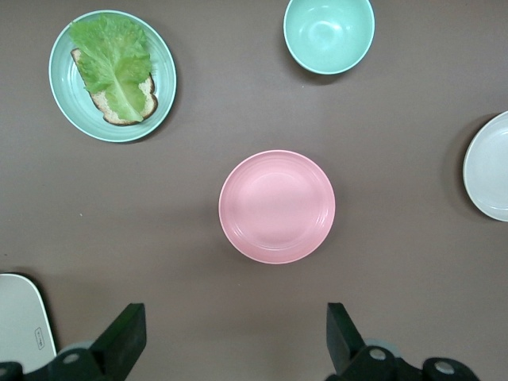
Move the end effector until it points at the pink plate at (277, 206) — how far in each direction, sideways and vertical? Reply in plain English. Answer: Needs 0.046 metres right and 0.006 metres up to point at the pink plate at (277, 206).
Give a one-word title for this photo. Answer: Tableware
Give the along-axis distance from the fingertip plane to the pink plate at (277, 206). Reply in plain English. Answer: 0.381 metres forward.
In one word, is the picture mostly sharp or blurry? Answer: Sharp
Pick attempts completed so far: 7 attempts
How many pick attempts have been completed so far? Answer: So far, 7 attempts have been completed.
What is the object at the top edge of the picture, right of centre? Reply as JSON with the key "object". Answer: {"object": "bowl"}
